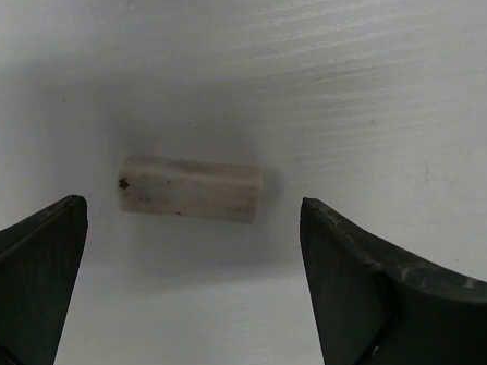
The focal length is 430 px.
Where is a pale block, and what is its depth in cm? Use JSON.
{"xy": [190, 189], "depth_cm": 16.0}
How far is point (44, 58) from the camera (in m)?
0.145
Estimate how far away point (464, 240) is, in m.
0.187
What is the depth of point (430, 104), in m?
0.155
